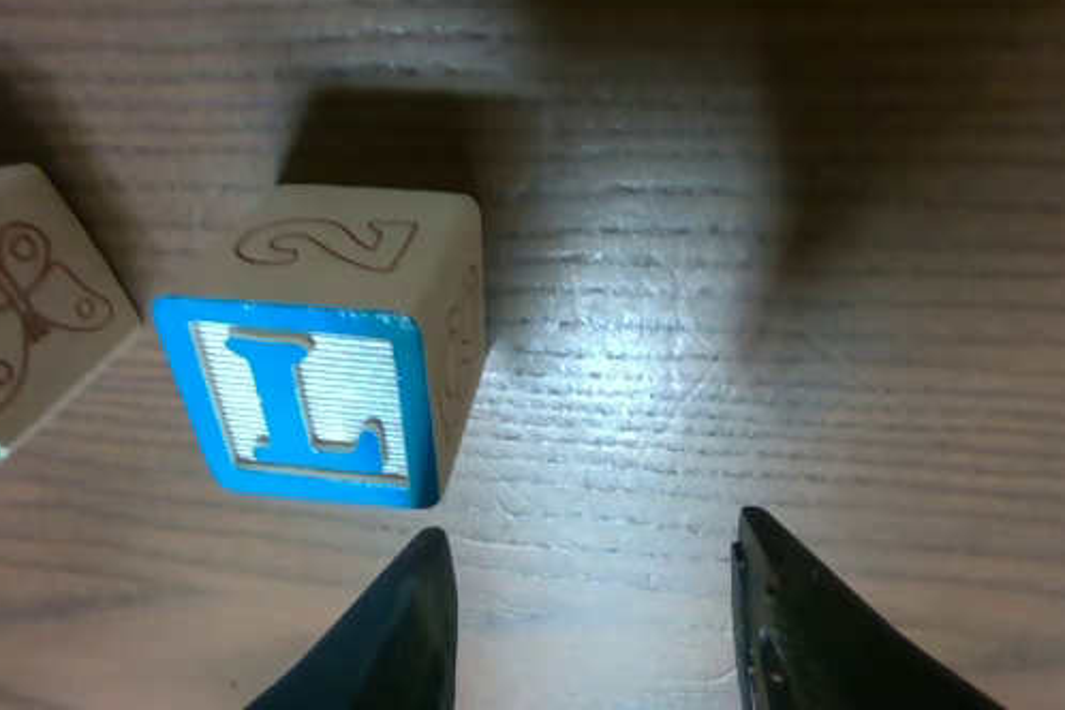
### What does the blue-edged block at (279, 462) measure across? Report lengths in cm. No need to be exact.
3 cm

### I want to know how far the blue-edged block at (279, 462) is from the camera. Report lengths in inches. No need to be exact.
3 in

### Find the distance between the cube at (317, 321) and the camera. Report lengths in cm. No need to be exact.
7 cm

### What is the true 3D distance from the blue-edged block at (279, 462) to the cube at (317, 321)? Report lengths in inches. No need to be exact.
1 in

